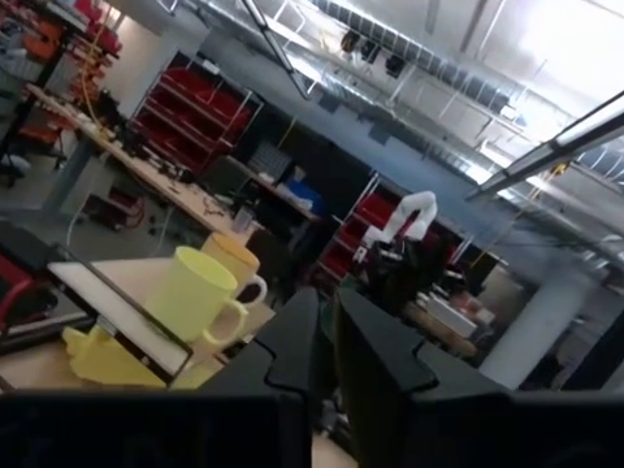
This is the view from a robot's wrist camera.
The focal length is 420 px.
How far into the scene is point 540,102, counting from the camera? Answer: 361 cm
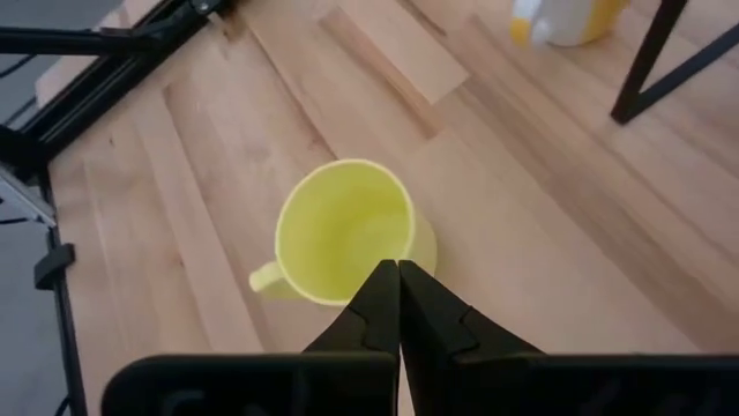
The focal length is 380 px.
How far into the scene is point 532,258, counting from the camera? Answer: 26 cm
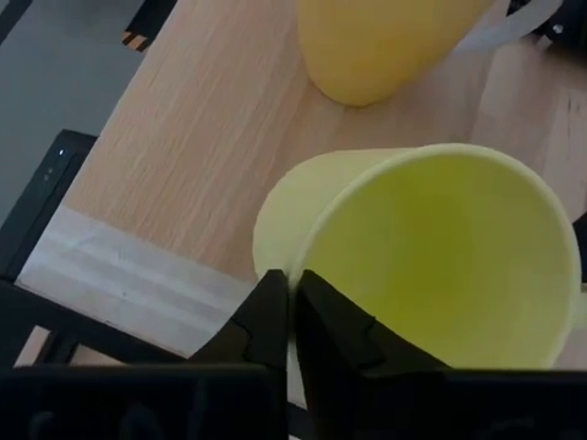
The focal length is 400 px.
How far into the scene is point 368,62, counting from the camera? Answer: 19 cm
